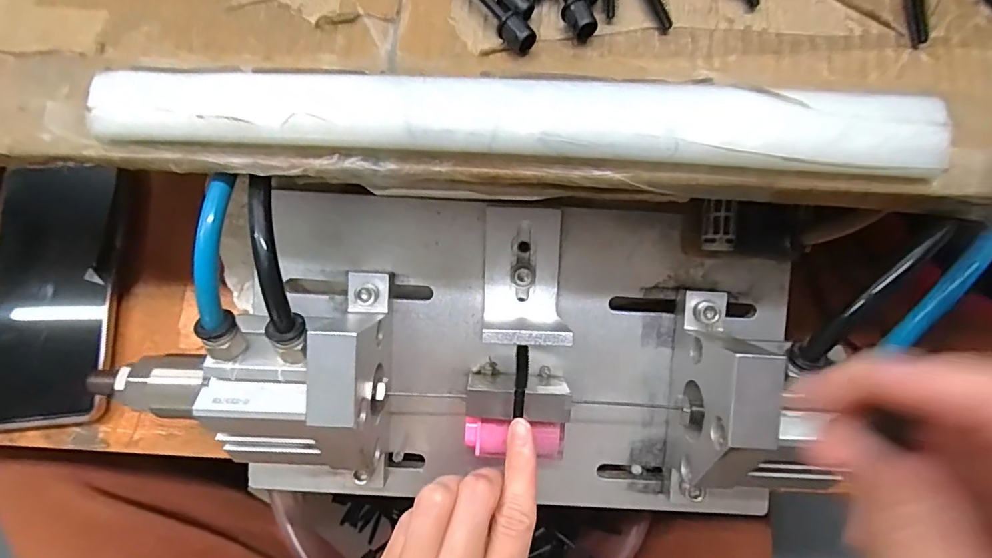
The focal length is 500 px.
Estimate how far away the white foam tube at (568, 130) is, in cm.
17.5
